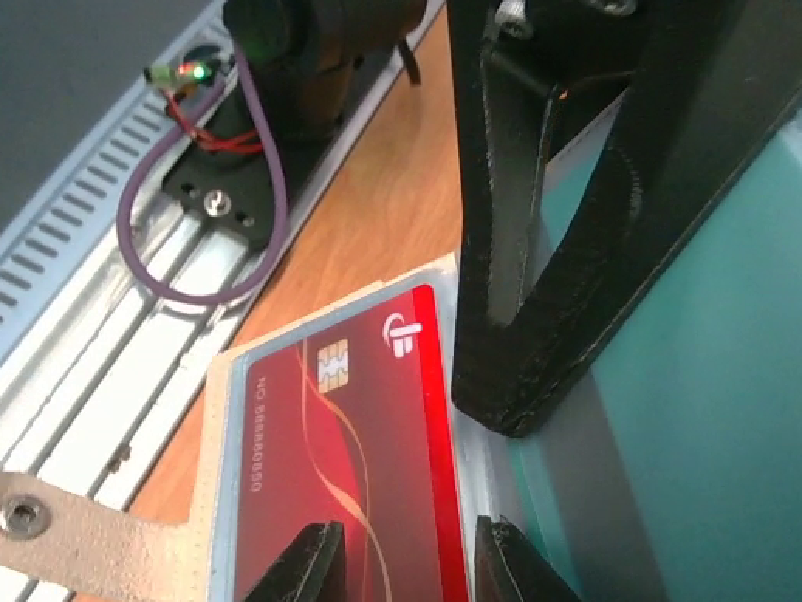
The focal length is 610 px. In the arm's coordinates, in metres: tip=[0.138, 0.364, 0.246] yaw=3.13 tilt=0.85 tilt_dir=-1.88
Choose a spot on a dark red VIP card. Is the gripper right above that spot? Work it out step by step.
Dark red VIP card: pixel (346, 443)
Spot straight below the gripper: (407, 554)
Offset right in the image ≈ -0.006 m
Offset up in the image ≈ 0.021 m
Image right, in the arm's axes = (cos(yaw), sin(yaw)) = (cos(3.13), sin(3.13)) = (-1.000, 0.012)
Image up, in the arm's axes = (-sin(yaw), cos(yaw)) = (-0.012, -1.000)
Move = offset right × image right + offset up × image up = -0.006 × (-1.000, 0.012) + 0.021 × (-0.012, -1.000) = (0.006, -0.021) m
New position = tip + move = (0.138, 0.364) + (0.006, -0.021) = (0.144, 0.343) m
Length of the move = √(0.006² + (-0.021)²) = 0.022 m
Lined up (within 0.02 m)? 0.022 ≥ 0.02, so no
